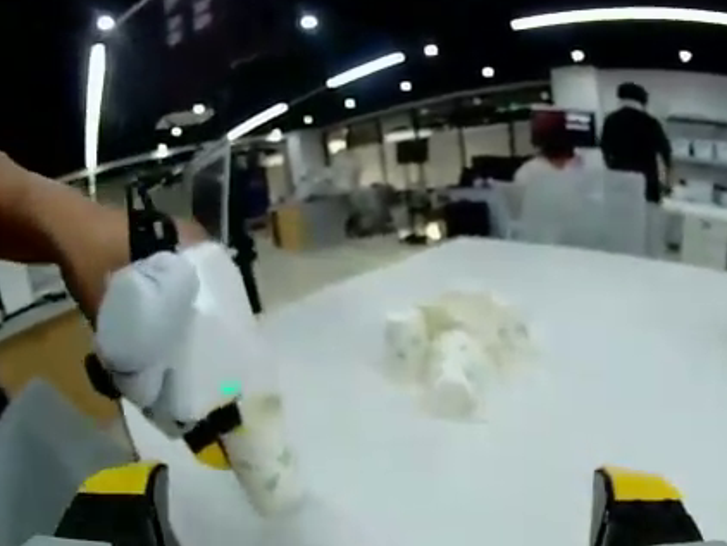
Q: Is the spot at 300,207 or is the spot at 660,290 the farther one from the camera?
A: spot at 300,207
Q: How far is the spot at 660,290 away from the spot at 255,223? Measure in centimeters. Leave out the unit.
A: 627
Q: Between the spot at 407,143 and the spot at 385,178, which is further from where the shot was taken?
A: spot at 385,178
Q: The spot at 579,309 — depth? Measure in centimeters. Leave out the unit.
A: 60
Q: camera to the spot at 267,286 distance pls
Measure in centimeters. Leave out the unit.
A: 403
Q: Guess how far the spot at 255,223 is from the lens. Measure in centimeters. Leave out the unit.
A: 627
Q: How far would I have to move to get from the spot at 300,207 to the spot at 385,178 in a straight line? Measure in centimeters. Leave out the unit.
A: 150
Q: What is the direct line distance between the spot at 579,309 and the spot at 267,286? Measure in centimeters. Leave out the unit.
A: 374
